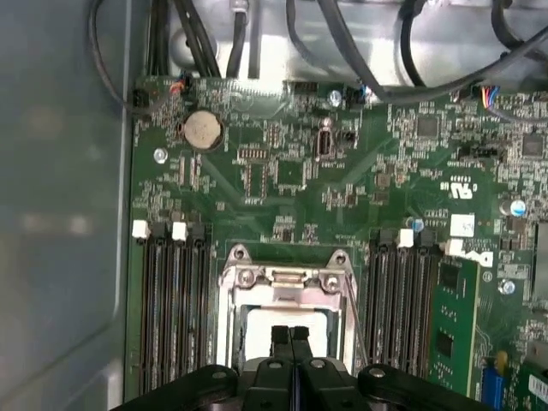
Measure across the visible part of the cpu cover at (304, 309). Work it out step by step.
Actual size: about 7.7 cm
Edge pixels: (219, 305), (358, 312)
Size in the image = sqrt((358 - 219)^2 + (312 - 305)^2) = 139 px
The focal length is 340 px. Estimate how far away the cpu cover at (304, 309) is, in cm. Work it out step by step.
Distance from the camera = focal length * actual size / size in the image = 340 * 7.7 / 139 = 18.8 cm
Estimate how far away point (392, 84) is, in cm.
19.7
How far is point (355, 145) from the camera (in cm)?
18.6
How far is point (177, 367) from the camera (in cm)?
18.9
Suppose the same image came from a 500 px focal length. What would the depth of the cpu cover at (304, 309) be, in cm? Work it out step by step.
Distance from the camera = focal length * actual size / size in the image = 500 * 7.7 / 139 = 27.7 cm
